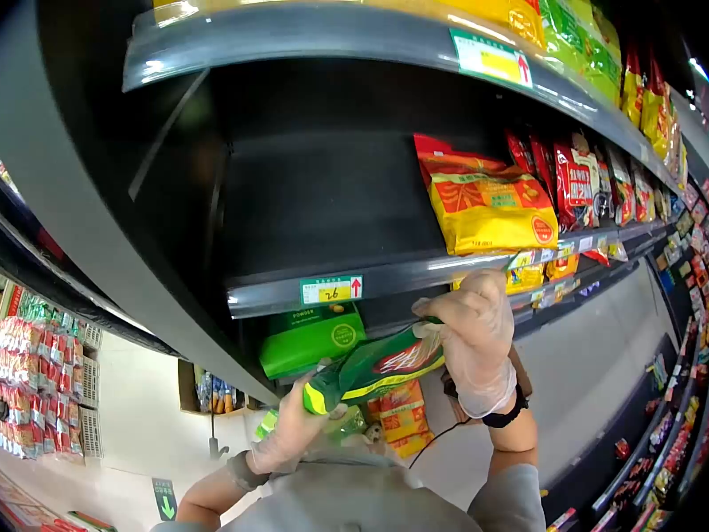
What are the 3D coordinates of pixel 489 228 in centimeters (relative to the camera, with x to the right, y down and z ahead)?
(21.6, -5.9, 39.4)

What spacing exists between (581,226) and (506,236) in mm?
343

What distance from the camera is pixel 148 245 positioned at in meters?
0.441

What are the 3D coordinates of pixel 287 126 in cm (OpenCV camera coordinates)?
(-14.0, -30.3, 52.6)

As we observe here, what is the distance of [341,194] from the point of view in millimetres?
489

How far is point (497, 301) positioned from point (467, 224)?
243mm

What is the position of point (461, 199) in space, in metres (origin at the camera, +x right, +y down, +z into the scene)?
(0.183, -0.113, 0.430)

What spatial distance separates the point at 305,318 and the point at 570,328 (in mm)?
1829

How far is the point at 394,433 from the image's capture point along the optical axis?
1149mm

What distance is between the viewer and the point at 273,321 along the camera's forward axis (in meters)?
0.582

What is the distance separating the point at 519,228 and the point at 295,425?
447 millimetres

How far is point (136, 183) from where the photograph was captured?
23.2cm

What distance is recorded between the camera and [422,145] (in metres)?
0.569

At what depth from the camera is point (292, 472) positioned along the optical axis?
1.031 feet

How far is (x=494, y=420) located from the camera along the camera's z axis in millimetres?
236

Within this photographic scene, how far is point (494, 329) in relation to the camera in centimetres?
16.7
